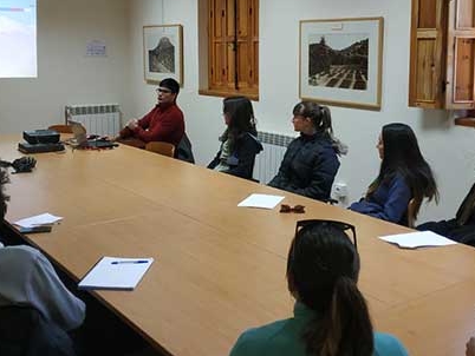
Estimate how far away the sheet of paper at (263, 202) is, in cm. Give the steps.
Edges: (237, 205), (284, 198)
True span ≈ 25.5 cm
Span in pixels = sqrt((284 - 237)^2 + (205 - 198)^2) = 48 px
Focal length ≈ 600 px
Depth = focal length * true span / span in pixels = 600 * 25.5 / 48 = 318.8 cm
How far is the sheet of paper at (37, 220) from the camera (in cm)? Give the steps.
Edges: (13, 223), (62, 217)
True span ≈ 23.6 cm
Span in pixels = sqrt((62 - 13)^2 + (223 - 217)^2) = 49 px
Depth = focal length * true span / span in pixels = 600 * 23.6 / 49 = 289.0 cm
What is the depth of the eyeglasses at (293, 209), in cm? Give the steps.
Edges: (279, 208), (305, 209)
True span ≈ 13.0 cm
Span in pixels = sqrt((305 - 279)^2 + (209 - 208)^2) = 26 px
Depth = focal length * true span / span in pixels = 600 * 13.0 / 26 = 300.0 cm
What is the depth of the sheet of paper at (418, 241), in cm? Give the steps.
Edges: (379, 238), (457, 243)
True span ≈ 33.4 cm
Span in pixels = sqrt((457 - 379)^2 + (243 - 238)^2) = 78 px
Depth = focal length * true span / span in pixels = 600 * 33.4 / 78 = 256.9 cm
